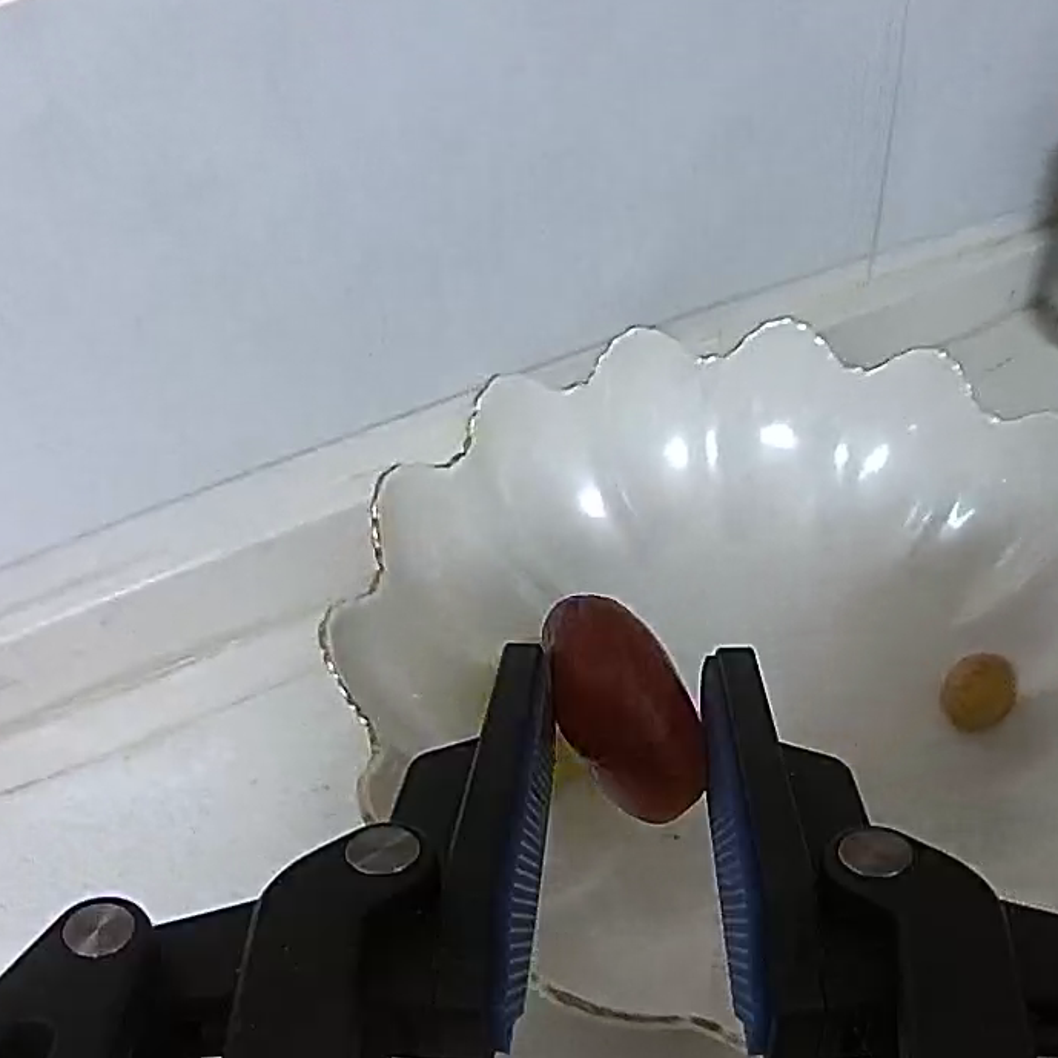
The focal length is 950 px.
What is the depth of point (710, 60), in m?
0.339
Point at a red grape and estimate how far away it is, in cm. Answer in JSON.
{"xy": [624, 728], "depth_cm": 11.6}
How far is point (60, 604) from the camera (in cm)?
29.7
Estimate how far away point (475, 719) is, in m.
0.292
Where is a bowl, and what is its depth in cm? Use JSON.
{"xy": [793, 452], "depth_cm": 38.2}
